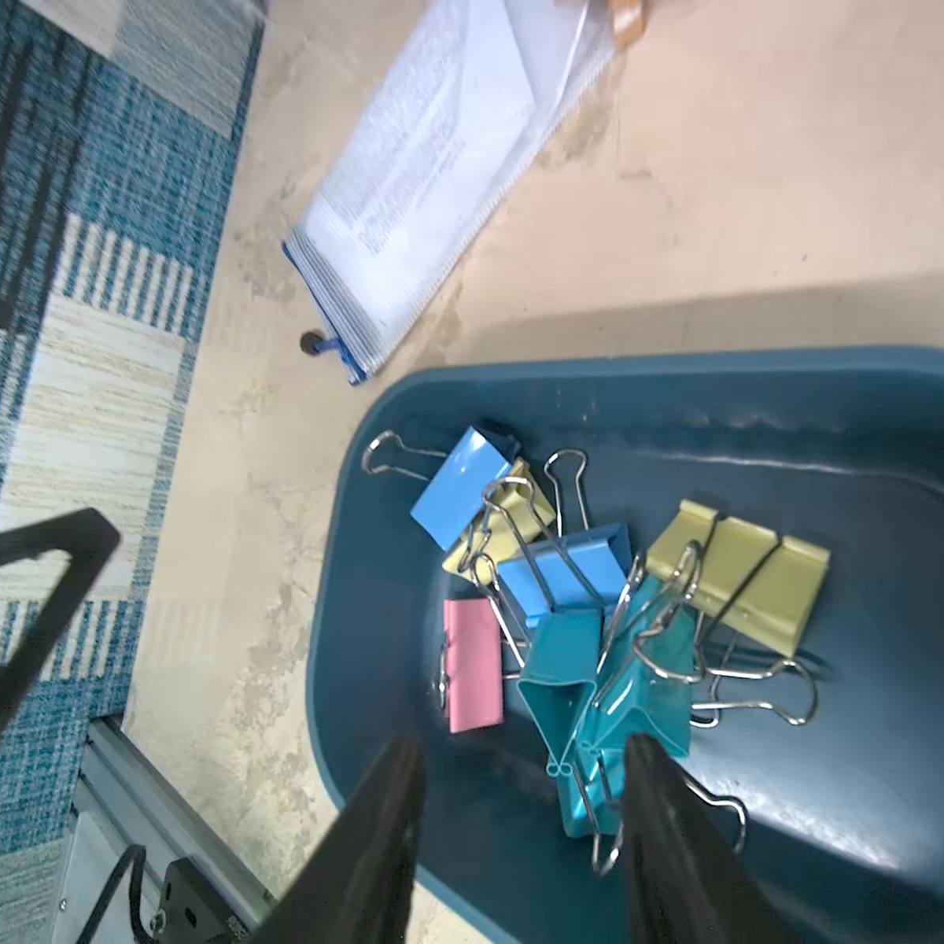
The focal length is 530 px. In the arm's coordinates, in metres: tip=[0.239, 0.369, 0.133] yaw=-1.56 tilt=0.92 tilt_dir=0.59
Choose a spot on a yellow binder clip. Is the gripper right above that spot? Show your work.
Yellow binder clip: pixel (763, 572)
Going straight down, the gripper lands at: (692, 709)
Error right in the picture ≈ 0.021 m
Error up in the picture ≈ 0.039 m
Picture right, in the arm's axes = (cos(yaw), sin(yaw)) = (cos(-1.56), sin(-1.56)) = (0.011, -1.000)
Picture up, in the arm's axes = (-sin(yaw), cos(yaw)) = (1.000, 0.011)
Move = error right × picture right + error up × picture up = 0.021 × (0.011, -1.000) + 0.039 × (1.000, 0.011) = (0.039, -0.021) m
Target = tip + move = (0.239, 0.369) + (0.039, -0.021) = (0.278, 0.348) m
Distance to move = √(0.039² + (-0.021)²) = 0.044 m
Lined up (within 0.02 m)? 0.044 ≥ 0.02, so no
